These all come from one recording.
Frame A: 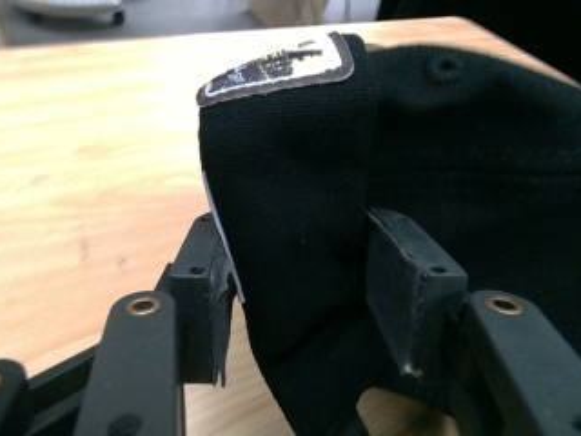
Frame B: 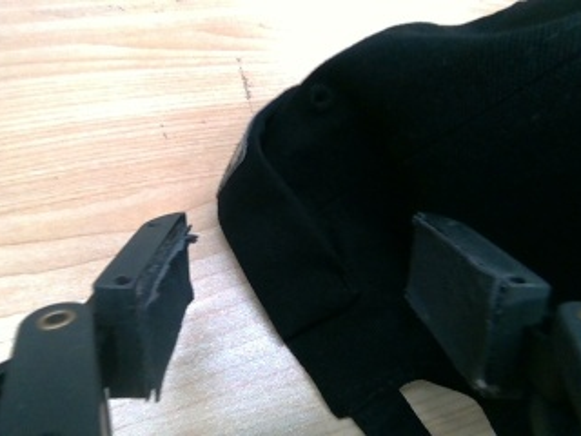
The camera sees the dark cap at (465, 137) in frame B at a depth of 10.3cm.
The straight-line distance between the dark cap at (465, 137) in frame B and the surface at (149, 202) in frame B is 11.3cm.
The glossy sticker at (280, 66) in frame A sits 8.4cm from the camera.
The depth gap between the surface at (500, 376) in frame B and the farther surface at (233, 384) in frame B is 5.4cm.
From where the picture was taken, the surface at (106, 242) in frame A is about 24.3cm away.
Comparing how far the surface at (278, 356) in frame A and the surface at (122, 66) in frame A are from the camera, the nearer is the surface at (278, 356) in frame A.
